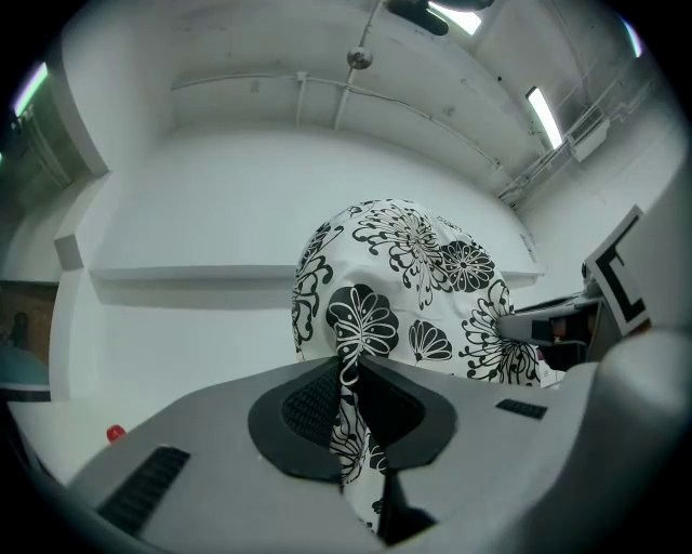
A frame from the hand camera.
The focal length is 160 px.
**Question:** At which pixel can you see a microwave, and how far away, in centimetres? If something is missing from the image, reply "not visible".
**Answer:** not visible

